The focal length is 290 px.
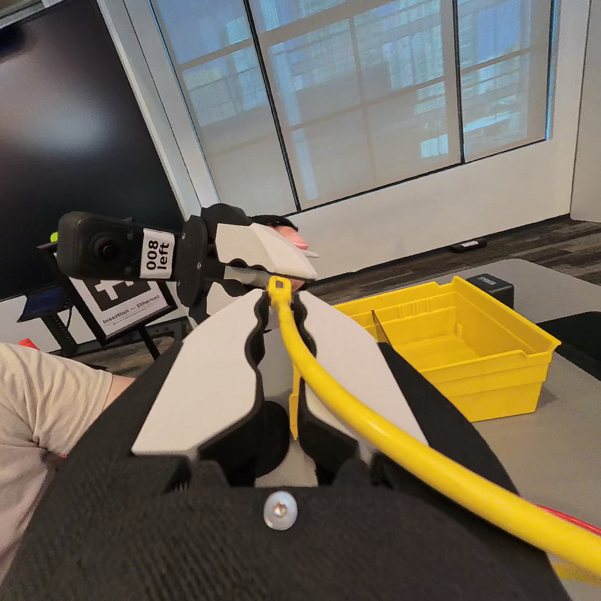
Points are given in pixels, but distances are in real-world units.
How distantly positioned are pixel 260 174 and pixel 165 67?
3.531 ft

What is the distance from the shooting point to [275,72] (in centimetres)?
246.0

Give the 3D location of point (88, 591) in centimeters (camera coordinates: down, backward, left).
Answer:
(4.2, -3.8, 3.1)

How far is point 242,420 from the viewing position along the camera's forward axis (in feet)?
0.224

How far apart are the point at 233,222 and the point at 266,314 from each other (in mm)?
91

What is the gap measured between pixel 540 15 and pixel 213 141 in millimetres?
2766

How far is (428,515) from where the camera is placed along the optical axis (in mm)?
50

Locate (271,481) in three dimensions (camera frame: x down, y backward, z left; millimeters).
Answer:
(223, -346, 38)

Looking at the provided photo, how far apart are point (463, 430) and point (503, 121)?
349.5cm

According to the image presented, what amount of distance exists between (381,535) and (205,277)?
19.9cm

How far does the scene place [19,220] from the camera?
132.7 centimetres

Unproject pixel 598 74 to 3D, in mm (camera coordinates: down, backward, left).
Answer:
(-1729, -2419, -2267)

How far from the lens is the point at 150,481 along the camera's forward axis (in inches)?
2.17

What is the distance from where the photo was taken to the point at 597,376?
374mm

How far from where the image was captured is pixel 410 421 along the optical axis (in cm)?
7.1

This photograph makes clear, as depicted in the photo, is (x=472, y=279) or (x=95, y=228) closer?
(x=95, y=228)

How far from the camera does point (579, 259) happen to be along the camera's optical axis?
2.167 meters

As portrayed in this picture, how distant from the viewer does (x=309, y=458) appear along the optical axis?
0.362 meters

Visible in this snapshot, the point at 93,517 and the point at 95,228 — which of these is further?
the point at 95,228

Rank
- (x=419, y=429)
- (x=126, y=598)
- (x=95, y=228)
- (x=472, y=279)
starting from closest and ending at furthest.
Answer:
(x=126, y=598) → (x=419, y=429) → (x=95, y=228) → (x=472, y=279)

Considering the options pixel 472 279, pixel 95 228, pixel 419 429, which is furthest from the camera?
pixel 472 279

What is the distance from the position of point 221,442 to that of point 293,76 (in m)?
3.068

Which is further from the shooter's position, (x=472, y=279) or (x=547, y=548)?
(x=472, y=279)
